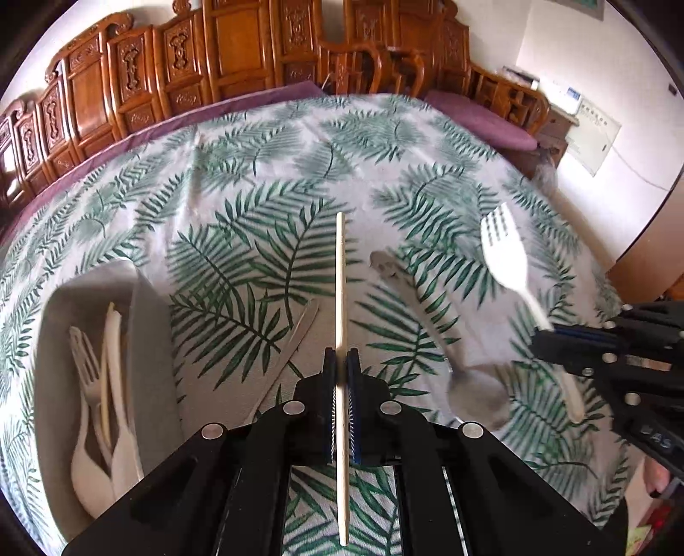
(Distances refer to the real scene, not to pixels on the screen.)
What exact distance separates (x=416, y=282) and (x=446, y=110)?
0.84 m

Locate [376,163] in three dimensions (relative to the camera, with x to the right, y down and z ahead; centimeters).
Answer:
(4.3, -15.6, 29.3)

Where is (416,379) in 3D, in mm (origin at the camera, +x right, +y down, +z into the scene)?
(49, 58, 160)

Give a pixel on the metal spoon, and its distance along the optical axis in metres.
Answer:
(475,391), 0.156 metres

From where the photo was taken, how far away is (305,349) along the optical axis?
0.550 feet

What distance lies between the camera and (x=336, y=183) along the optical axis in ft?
0.86

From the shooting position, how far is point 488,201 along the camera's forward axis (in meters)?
0.27

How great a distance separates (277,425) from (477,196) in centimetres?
31.5

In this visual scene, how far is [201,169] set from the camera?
27.8 centimetres

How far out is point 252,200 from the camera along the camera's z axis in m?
0.24

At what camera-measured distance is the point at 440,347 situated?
0.17m

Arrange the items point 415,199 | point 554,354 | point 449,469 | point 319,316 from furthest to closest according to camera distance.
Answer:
point 415,199 > point 319,316 > point 554,354 > point 449,469

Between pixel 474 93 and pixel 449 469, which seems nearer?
pixel 449 469

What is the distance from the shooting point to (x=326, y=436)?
7.1 centimetres

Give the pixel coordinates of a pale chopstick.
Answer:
(341, 300)

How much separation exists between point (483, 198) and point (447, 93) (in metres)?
1.14

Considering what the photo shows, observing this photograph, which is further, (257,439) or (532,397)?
(532,397)

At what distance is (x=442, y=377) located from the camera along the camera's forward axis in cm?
16.1

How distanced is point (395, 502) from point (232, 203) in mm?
287
